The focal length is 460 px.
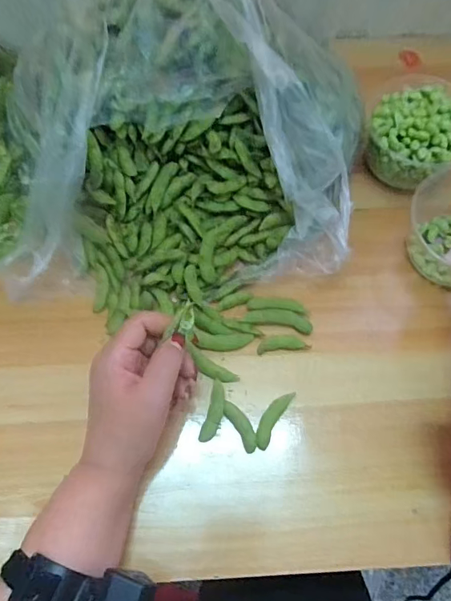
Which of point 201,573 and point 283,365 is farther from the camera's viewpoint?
point 283,365

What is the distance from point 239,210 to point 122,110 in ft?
0.46

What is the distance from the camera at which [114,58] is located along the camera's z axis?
46.7 centimetres

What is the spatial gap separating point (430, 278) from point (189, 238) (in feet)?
0.79

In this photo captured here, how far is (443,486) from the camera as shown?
1.233 ft

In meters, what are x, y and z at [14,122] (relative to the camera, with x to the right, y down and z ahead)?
(-0.206, -0.168, 0.478)

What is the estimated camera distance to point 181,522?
350 mm

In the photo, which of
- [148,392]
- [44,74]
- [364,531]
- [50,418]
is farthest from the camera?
[44,74]

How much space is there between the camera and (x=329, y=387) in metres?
0.41

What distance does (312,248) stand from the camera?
436 millimetres

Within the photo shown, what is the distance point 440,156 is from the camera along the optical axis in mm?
471

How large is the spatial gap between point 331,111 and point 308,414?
277 millimetres

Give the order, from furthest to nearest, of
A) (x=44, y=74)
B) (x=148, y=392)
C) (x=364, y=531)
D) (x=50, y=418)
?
1. (x=44, y=74)
2. (x=50, y=418)
3. (x=364, y=531)
4. (x=148, y=392)

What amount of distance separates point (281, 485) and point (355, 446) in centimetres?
7.4

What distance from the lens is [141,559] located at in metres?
0.33

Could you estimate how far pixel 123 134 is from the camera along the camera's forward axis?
0.47 metres

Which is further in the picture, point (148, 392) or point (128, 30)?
point (128, 30)

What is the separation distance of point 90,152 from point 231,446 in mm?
303

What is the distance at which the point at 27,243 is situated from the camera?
42.7 cm

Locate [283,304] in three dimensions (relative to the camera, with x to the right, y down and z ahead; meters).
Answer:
(0.055, 0.008, 0.441)

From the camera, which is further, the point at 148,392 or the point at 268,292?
the point at 268,292

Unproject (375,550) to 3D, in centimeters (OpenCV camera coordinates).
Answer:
(12.5, 20.9, 35.7)

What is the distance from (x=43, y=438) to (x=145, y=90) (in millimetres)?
336
